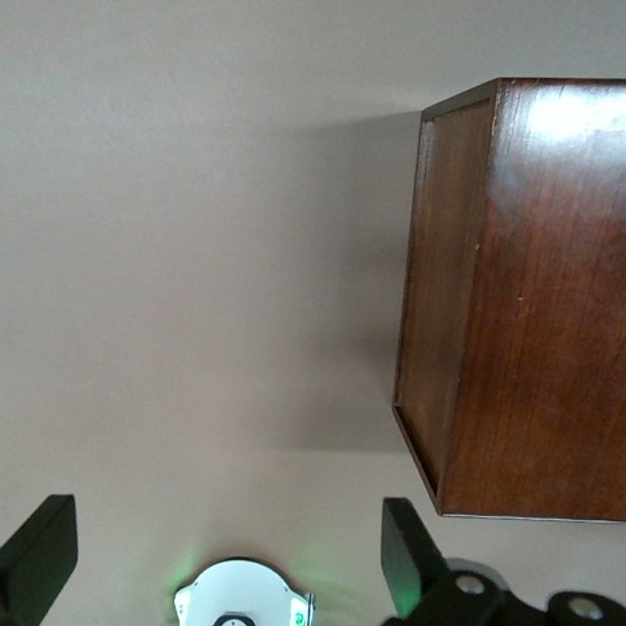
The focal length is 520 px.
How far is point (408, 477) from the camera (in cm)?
67.1
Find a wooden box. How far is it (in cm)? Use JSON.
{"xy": [552, 296], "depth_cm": 38.5}
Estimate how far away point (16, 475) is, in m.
0.70
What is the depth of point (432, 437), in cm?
47.7
